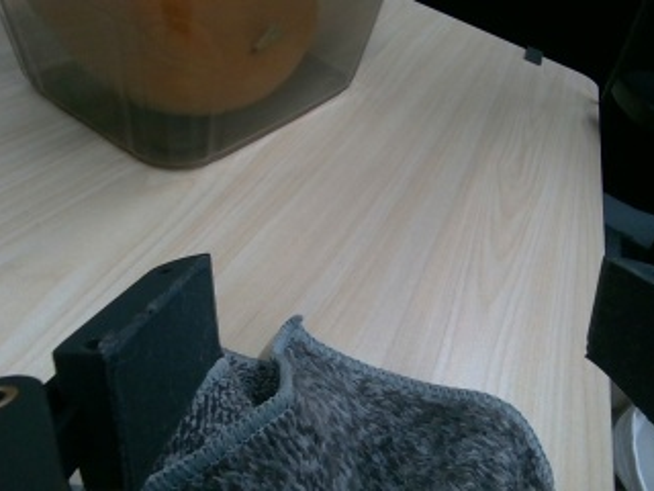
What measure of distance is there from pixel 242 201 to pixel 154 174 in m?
0.047

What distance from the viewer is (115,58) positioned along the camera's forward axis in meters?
0.207

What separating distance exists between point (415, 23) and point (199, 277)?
48.9 centimetres

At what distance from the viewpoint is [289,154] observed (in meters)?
0.275

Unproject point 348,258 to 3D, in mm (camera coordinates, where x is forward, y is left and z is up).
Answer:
(226, -11, -7)

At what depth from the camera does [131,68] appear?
20.6cm

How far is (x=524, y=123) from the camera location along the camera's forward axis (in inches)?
14.84

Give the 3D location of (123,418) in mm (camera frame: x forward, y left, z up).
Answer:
(65, 29, -25)

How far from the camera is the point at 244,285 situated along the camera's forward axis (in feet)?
0.665

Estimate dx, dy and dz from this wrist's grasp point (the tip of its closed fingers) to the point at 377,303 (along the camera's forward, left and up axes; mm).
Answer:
(98, -5, -20)

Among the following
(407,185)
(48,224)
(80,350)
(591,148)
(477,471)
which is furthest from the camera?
(591,148)

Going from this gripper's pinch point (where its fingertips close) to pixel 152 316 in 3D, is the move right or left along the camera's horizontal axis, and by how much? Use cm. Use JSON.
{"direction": "left", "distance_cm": 4.7}

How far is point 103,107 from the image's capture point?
23.3 cm

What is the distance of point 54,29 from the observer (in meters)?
0.220

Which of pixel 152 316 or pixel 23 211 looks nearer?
pixel 152 316

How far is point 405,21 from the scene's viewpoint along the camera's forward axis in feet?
1.582

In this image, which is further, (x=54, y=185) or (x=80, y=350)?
(x=54, y=185)

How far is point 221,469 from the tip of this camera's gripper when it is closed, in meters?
0.064

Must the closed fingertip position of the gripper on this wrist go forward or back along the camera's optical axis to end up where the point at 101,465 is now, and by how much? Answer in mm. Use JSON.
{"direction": "back", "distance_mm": 46}

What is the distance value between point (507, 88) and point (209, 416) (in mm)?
426

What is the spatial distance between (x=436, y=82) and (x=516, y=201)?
0.156 metres

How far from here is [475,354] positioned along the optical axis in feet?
0.659

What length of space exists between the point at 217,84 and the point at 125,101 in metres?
0.044

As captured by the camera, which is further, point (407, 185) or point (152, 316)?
point (407, 185)

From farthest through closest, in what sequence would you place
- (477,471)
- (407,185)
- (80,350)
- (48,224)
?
(407,185) > (48,224) > (477,471) > (80,350)

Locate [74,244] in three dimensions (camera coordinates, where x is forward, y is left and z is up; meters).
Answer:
(0.199, 0.108, 0.000)

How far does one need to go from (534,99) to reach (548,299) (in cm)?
26.6
